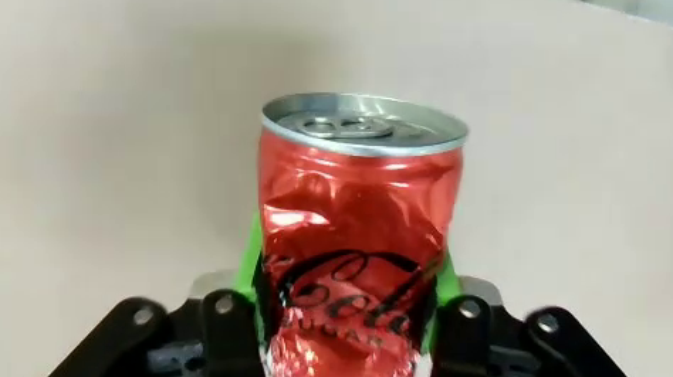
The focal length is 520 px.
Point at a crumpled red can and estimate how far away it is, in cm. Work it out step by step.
Pixel: (352, 262)
Endpoints: (263, 251), (441, 264)
Span in pixels = sqrt((441 - 263)**2 + (264 - 251)**2) = 178 px
Real span ~ 4.4 cm
Distance = focal length * real span / span in pixels = 520 * 4.4 / 178 = 12.9 cm
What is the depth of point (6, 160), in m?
0.201
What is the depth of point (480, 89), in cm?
21.4
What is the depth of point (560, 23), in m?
0.210
